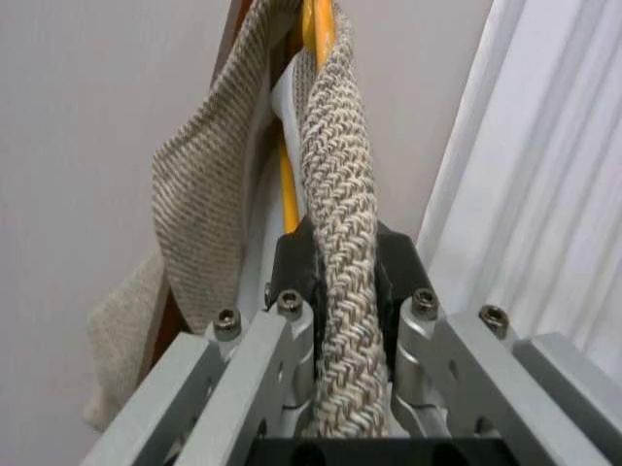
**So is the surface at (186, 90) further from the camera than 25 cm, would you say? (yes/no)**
Yes.

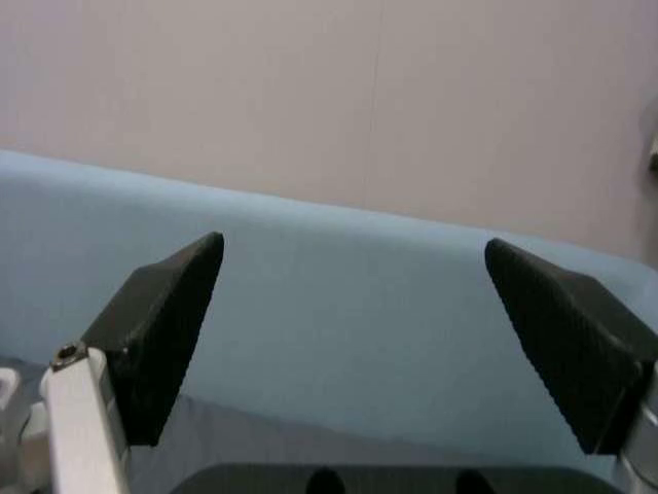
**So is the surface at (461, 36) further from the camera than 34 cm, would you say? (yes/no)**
Yes.

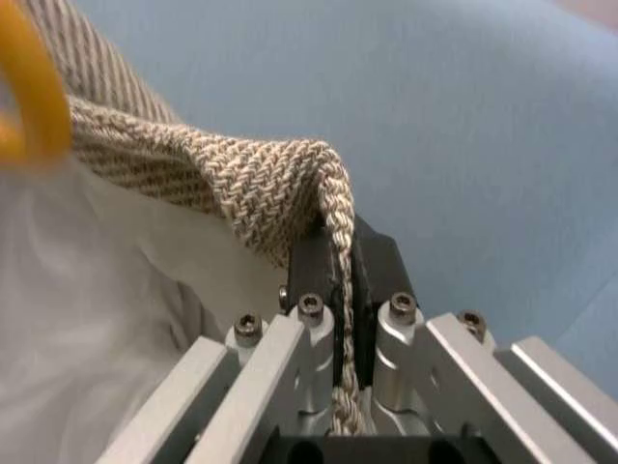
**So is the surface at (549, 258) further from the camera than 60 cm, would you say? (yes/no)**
No.

